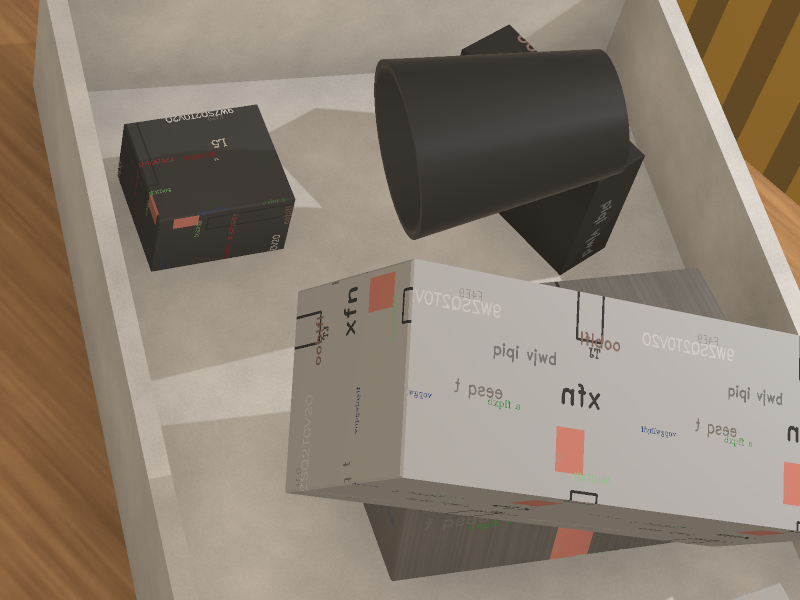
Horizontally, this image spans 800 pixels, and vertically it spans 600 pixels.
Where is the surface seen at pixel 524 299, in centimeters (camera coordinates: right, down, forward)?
(4.4, 0.0, 75.7)

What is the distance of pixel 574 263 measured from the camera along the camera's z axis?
40.07 inches

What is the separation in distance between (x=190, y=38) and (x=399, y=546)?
28.6 centimetres

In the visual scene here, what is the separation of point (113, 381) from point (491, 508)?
18.1 centimetres

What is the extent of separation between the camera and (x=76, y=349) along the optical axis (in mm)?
945

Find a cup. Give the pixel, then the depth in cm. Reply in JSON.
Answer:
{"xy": [495, 131], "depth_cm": 90.3}

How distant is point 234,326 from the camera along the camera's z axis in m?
0.965

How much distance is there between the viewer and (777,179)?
1.332 m

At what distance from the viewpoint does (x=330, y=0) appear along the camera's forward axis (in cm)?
101.7

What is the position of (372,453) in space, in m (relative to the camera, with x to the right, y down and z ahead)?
(-0.009, 0.052, 0.735)

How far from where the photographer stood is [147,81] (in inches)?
40.66

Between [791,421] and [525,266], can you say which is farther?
[525,266]

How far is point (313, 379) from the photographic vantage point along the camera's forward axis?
777 millimetres

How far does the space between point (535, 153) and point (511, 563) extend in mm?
173

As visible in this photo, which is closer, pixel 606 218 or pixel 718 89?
pixel 606 218

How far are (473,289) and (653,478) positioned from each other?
100 mm

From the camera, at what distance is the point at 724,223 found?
98.9cm

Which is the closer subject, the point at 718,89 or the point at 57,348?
the point at 57,348
